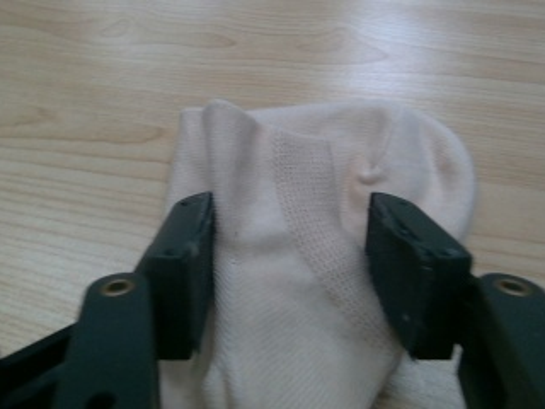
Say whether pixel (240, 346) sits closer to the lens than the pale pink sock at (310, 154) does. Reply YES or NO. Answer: YES
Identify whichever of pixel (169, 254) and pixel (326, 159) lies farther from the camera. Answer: pixel (326, 159)
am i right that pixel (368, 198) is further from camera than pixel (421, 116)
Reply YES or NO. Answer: NO
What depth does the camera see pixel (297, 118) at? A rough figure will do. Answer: approx. 12 cm
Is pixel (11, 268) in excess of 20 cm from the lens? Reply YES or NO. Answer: NO
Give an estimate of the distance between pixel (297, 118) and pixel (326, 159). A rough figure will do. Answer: approx. 2 cm
